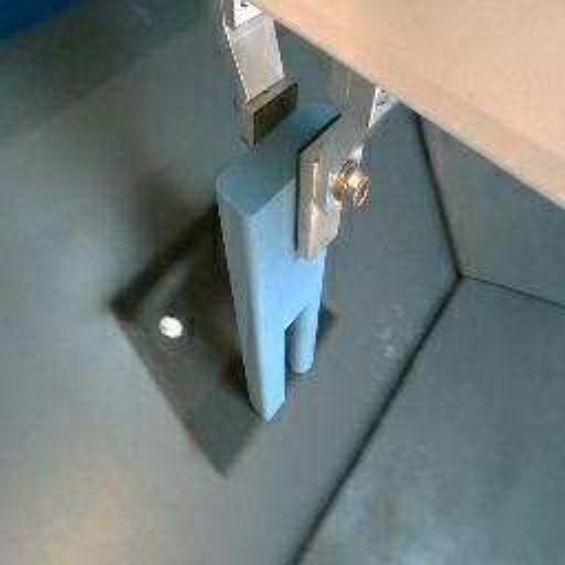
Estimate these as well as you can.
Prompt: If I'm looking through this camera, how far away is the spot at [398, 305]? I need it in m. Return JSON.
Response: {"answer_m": 0.366}

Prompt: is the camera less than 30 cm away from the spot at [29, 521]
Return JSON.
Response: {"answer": true}

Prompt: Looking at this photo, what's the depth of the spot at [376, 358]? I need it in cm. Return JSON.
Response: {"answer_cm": 34.9}

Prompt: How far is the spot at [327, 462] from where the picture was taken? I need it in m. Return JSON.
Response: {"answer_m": 0.317}

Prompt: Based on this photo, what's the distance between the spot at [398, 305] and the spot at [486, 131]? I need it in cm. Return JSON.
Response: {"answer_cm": 31.5}

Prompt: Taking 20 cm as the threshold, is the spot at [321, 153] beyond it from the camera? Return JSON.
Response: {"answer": false}

